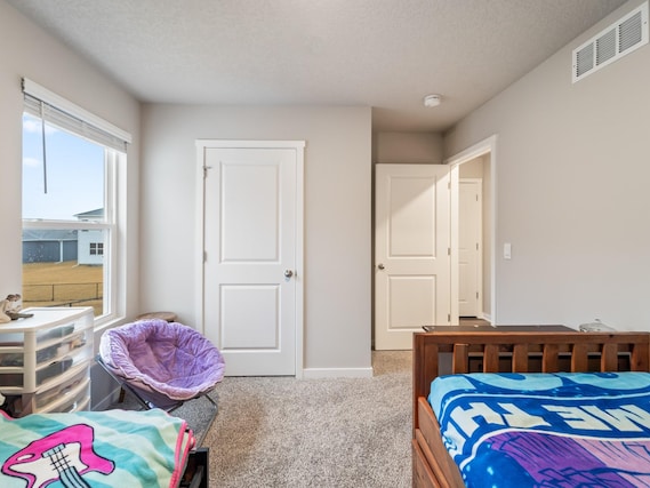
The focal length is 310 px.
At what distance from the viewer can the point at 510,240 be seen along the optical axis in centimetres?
238

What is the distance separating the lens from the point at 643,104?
1.42 metres

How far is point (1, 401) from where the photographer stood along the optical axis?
1.23m

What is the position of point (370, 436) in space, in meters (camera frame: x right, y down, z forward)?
(0.29, 1.19, 1.92)

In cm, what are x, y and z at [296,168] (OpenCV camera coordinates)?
(-25, -67, 276)

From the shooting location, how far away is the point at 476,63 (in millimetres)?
2073

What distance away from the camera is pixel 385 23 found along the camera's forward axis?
66.0 inches

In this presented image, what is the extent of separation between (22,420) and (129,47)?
6.60 ft

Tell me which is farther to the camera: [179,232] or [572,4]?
[179,232]

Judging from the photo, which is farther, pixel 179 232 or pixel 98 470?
pixel 179 232

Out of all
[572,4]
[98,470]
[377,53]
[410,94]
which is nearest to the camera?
[98,470]

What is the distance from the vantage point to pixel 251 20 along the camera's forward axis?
1.66m

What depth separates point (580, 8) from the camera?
5.10ft

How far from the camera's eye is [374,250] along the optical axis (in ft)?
11.2

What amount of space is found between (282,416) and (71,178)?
216cm

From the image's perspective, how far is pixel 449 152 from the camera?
3.44m

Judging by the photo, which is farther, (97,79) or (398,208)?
(398,208)

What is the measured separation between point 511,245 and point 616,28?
1.37 meters

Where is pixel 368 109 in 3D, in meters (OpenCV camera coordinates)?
(0.39, -1.20, 2.76)

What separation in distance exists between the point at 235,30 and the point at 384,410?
2.61 metres

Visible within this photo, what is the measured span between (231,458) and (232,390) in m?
0.82

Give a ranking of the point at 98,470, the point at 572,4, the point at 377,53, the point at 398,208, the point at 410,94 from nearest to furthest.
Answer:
the point at 98,470
the point at 572,4
the point at 377,53
the point at 410,94
the point at 398,208

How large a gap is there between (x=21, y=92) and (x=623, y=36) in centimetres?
307
